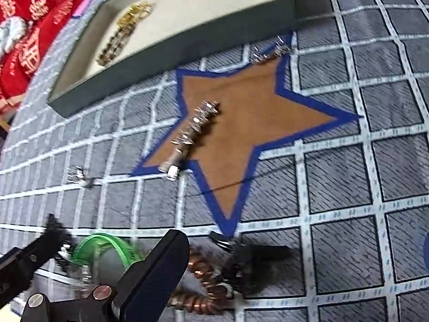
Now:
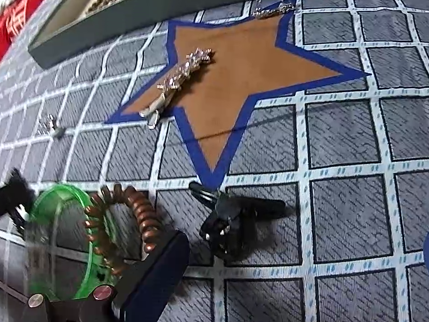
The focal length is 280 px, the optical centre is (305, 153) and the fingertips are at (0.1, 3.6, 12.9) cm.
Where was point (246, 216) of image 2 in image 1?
[257, 258]
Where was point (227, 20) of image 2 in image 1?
[229, 67]
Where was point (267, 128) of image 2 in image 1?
[272, 178]
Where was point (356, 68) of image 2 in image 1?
[349, 111]
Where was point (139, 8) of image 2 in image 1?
[147, 61]
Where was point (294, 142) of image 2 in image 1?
[295, 190]
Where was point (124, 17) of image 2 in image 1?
[134, 70]
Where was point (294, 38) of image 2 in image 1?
[291, 84]
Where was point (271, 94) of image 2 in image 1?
[273, 144]
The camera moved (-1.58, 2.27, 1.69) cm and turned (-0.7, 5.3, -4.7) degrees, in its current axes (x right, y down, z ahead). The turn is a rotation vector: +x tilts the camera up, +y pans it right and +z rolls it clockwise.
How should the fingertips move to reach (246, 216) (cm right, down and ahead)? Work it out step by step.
Match in image 1: (257, 258)
Lens distortion: too large to triangulate
Estimated depth ≈ 11.6 cm
Right of the camera = (x − centre x) × depth / focal length = (246 − 305) × 11.6 / 280 = -2.4 cm
Down from the camera = (y − centre y) × depth / focal length = (216 − 153) × 11.6 / 280 = 2.6 cm
From the fingertips = (right, down, depth) − fingertips = (-2.4, 2.6, 11.6) − (0.1, 3.6, 12.9) = (-2.5, -1.0, -1.3) cm
Between the fingers? maybe
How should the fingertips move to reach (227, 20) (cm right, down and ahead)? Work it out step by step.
Match in image 1: (229, 67)
Lens distortion: too large to triangulate
Estimated depth ≈ 18.4 cm
Right of the camera ≈ -5.7 cm
Down from the camera ≈ -9.8 cm
From the fingertips = (right, down, depth) − fingertips = (-5.7, -9.8, 18.4) − (0.1, 3.6, 12.9) = (-5.8, -13.4, 5.5) cm
Between the fingers? no
